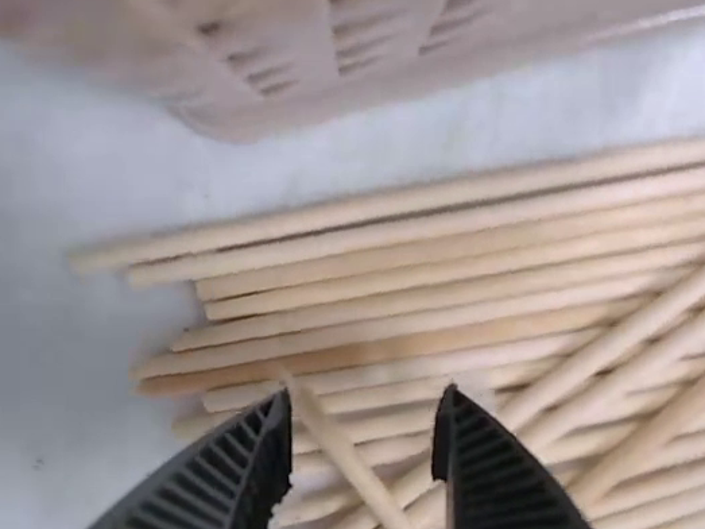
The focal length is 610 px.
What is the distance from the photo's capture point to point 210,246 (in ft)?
0.493

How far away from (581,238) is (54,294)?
13.4 centimetres

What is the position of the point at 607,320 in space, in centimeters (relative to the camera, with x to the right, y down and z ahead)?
(6.4, 1.4, 15.7)

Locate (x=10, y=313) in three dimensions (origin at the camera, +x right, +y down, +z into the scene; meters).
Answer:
(-0.089, 0.013, 0.154)

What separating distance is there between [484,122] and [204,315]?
85 mm

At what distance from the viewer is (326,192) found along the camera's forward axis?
0.150 m

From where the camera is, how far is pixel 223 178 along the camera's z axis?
0.488 feet

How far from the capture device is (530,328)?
0.157m

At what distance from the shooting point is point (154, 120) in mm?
145

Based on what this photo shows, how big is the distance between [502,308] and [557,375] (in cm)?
2.2

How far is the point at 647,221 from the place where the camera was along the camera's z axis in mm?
153

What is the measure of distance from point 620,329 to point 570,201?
3.5 centimetres

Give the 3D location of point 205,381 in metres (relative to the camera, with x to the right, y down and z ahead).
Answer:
(-0.038, 0.031, 0.158)

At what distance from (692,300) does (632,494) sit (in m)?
0.054

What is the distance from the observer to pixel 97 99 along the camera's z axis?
143 millimetres

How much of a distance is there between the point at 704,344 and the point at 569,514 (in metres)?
0.090

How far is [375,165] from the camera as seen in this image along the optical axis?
0.149m

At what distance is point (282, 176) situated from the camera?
0.149 meters
